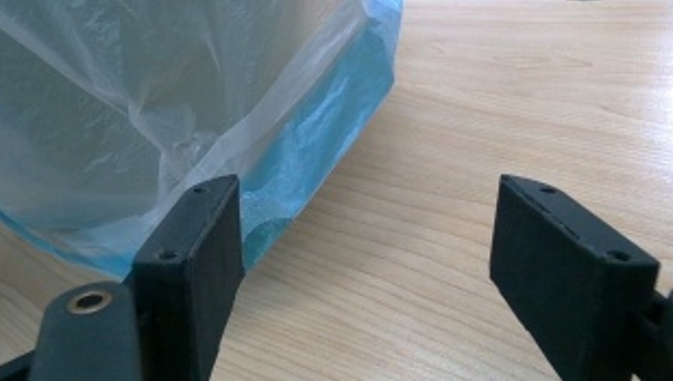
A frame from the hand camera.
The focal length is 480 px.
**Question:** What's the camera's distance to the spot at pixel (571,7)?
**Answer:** 37 centimeters

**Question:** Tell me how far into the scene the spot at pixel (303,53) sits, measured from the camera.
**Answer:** 17 centimeters

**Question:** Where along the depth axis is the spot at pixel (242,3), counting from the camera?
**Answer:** 15 centimeters

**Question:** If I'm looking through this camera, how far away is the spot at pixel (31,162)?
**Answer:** 16 centimeters

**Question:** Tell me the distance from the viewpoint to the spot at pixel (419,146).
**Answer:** 27 centimeters

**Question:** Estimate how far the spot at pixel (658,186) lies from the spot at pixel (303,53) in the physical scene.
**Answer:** 17 centimeters

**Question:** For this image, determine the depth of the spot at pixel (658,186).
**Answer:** 21 centimeters

